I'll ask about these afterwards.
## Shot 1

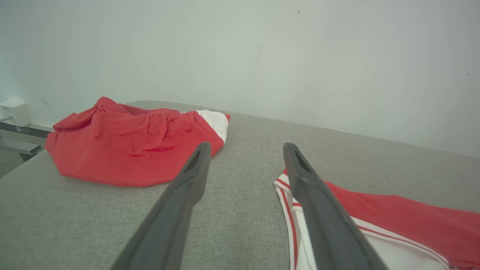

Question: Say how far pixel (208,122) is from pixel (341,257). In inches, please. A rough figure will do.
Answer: 11

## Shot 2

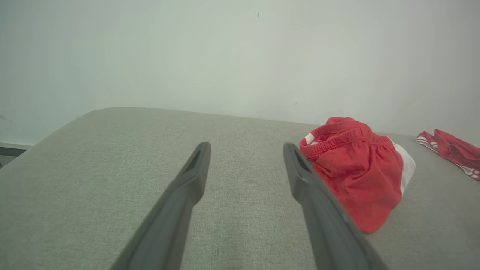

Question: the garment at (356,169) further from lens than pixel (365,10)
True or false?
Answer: False.

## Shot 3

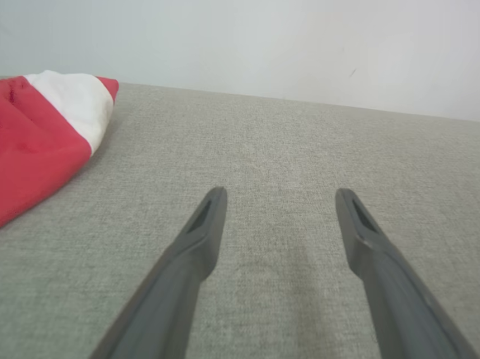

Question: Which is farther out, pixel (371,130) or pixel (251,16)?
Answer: pixel (251,16)

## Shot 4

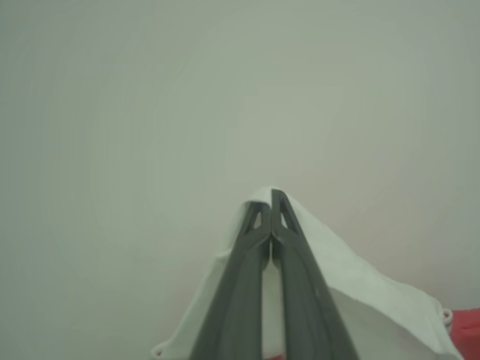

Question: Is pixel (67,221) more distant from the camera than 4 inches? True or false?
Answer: True.

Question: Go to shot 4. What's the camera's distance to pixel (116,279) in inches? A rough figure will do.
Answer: 10

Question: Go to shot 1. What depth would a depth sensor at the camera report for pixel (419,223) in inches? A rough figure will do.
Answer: 8

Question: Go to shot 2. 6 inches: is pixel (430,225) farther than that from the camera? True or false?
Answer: True.

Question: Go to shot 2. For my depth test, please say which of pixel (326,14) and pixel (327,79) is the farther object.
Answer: pixel (327,79)

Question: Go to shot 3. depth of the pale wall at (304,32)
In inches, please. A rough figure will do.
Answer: 18

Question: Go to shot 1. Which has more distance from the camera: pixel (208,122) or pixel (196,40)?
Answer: pixel (196,40)

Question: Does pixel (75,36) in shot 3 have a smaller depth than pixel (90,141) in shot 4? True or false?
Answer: False.

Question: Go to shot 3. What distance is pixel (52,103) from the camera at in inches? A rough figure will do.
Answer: 7

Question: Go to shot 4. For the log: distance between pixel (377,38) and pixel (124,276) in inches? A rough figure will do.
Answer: 18

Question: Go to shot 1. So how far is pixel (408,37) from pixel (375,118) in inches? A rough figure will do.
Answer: 10

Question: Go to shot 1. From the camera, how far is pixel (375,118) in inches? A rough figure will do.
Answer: 24

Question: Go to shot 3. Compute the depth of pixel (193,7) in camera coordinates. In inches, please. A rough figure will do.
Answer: 17

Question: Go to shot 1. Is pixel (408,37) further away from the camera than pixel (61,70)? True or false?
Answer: False.

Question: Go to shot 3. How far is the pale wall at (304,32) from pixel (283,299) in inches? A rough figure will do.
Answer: 18

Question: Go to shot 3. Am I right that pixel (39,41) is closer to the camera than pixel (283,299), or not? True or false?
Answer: False.

